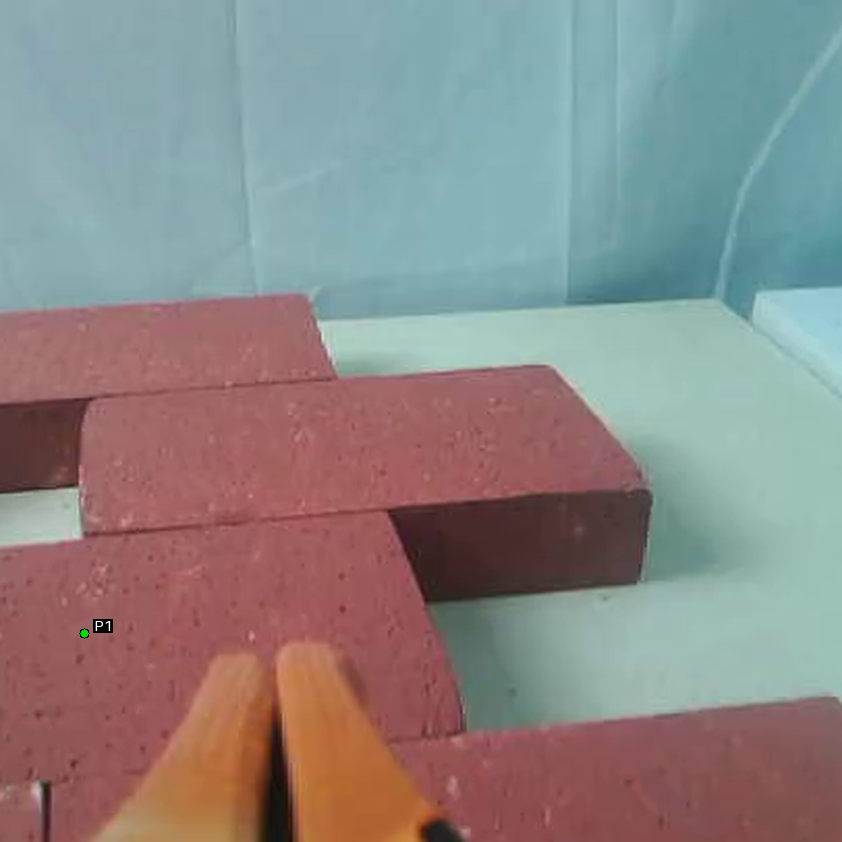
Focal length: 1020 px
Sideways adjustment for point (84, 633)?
left: 65 millimeters

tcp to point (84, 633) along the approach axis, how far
202 millimeters

